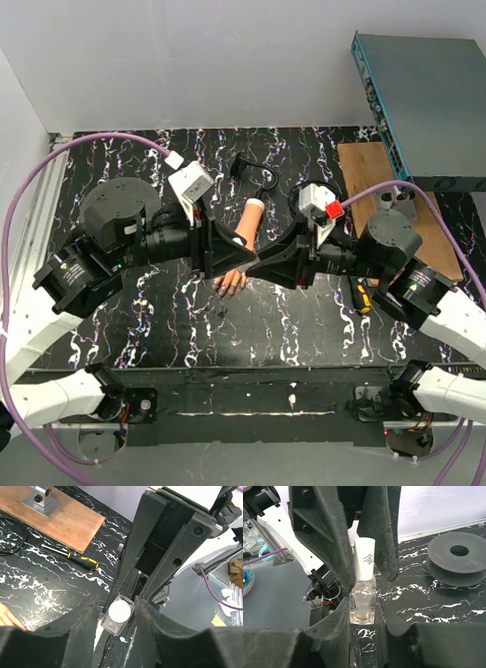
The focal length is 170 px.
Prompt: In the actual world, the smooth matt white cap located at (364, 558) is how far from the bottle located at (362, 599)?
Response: 3.2 cm

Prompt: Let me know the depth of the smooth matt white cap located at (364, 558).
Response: 12.0 cm

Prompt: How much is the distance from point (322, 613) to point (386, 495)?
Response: 48.8 cm

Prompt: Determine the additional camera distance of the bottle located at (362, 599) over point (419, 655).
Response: 8.8 cm

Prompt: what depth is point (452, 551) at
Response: 55.1 cm

